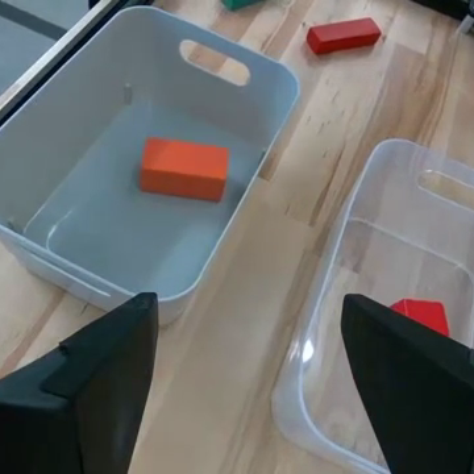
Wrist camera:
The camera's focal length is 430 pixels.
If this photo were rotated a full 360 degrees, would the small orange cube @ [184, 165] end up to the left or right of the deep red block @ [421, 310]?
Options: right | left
left
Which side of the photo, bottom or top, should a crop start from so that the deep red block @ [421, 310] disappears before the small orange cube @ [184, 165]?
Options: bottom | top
bottom
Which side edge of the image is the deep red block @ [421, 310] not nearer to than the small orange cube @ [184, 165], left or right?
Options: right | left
left
